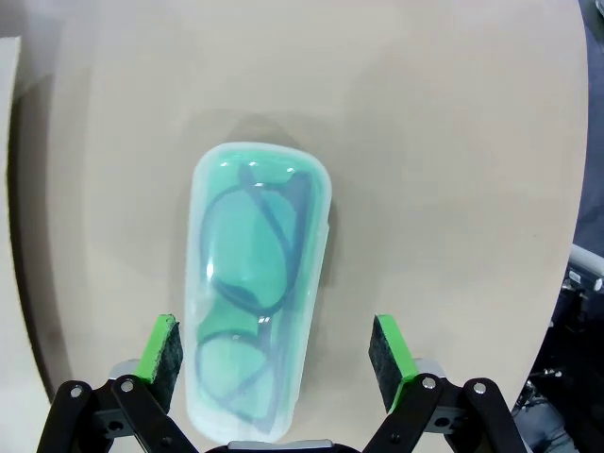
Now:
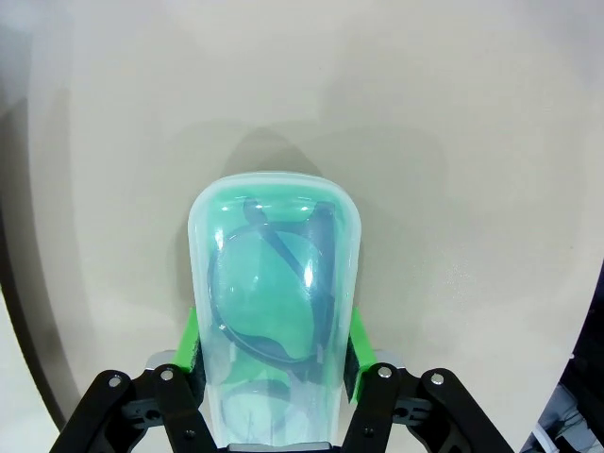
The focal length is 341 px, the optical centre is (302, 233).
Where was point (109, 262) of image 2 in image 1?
[114, 226]
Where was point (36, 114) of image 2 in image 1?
[60, 89]
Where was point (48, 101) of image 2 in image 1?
[73, 78]
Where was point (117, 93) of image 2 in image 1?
[136, 76]
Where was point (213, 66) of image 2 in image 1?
[221, 58]
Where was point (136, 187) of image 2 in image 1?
[145, 158]
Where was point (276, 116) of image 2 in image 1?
[272, 103]
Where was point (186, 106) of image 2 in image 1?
[195, 90]
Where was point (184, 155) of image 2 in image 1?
[190, 132]
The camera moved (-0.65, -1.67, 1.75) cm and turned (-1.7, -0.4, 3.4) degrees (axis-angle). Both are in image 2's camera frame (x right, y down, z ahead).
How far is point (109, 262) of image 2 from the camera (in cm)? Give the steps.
In image 1: (114, 226)
Lens distortion: too large to triangulate
Depth ≈ 14.4 cm
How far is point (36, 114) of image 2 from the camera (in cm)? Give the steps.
In image 1: (60, 89)
Lens distortion: too large to triangulate
Depth ≈ 12.0 cm
